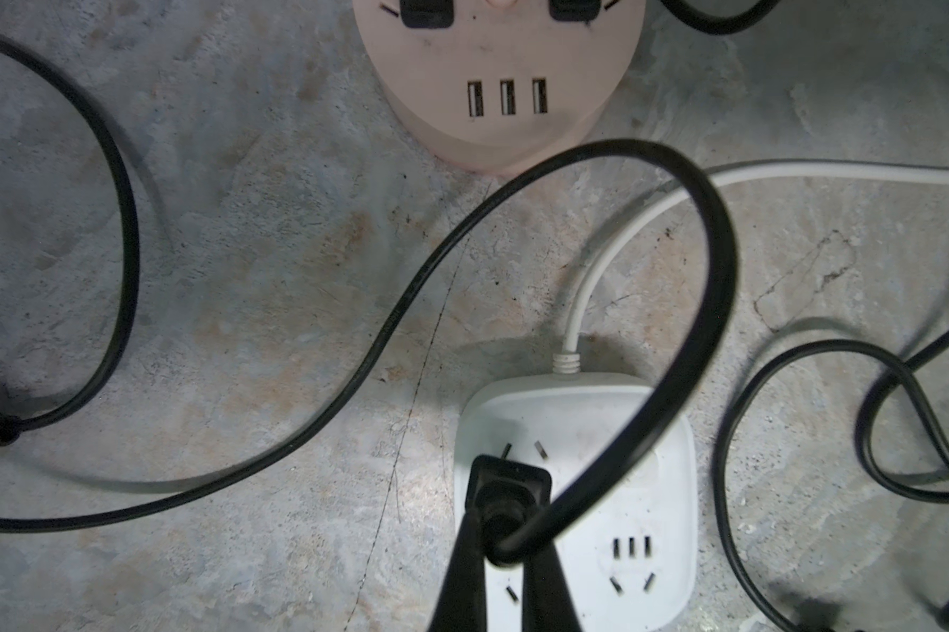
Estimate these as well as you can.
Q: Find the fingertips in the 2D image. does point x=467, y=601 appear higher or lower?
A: lower
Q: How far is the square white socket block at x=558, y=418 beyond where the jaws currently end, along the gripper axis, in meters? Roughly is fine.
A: roughly 0.04 meters
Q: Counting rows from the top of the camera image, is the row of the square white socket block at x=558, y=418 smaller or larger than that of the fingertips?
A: smaller
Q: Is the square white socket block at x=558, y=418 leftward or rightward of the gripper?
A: right
